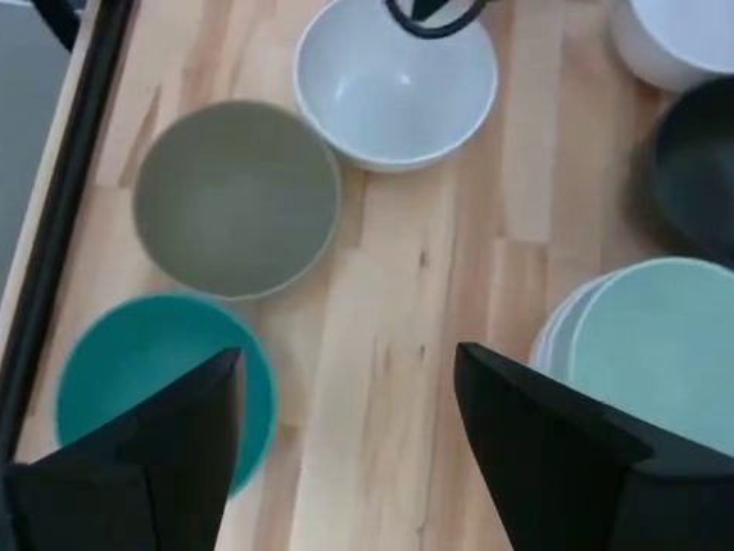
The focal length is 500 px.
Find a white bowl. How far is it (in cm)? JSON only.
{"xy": [396, 91], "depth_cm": 43.7}
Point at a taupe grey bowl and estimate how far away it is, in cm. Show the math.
Location: (237, 193)
Endpoints: (164, 272), (308, 128)
Apparent span = √((308 - 164)² + (272 - 128)²) = 204 px
Actual span ≈ 14.7 cm
Distance from the camera = focal length × actual span / apparent span = 500 × 14.7 / 204 = 36.0 cm
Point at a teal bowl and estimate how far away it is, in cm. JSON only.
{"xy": [162, 331], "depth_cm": 37.1}
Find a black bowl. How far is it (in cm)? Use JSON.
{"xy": [716, 167], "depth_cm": 39.9}
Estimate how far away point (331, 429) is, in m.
0.39
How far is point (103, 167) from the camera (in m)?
0.44
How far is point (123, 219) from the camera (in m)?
0.43
